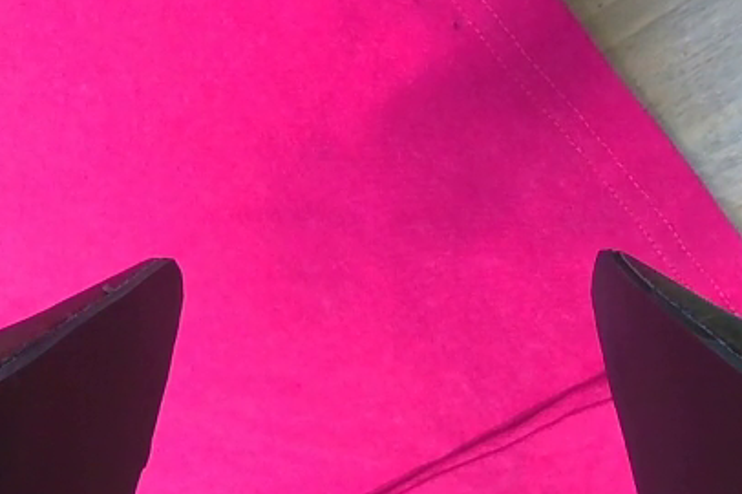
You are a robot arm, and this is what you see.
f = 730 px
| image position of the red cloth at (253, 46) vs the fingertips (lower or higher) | higher |
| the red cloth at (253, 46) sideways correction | left by 4.0 cm |
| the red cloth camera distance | 21.3 cm |
